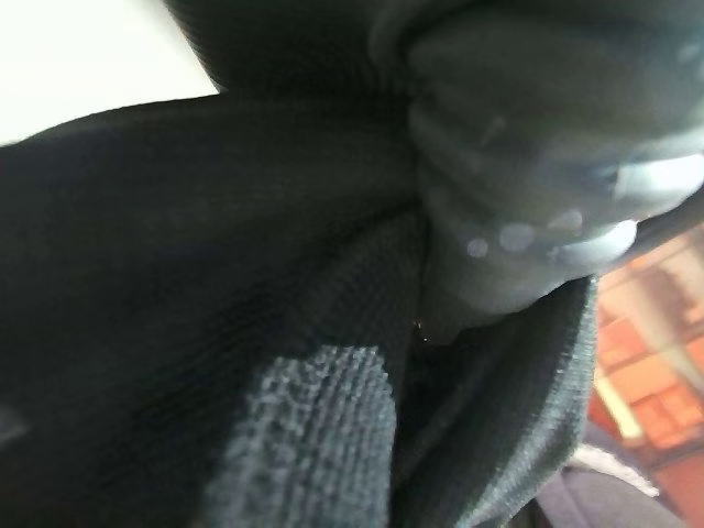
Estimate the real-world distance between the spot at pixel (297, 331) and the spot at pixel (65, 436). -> 0.042 metres.
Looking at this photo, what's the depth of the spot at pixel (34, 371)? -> 0.069 metres.
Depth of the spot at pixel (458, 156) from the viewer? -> 0.061 metres.
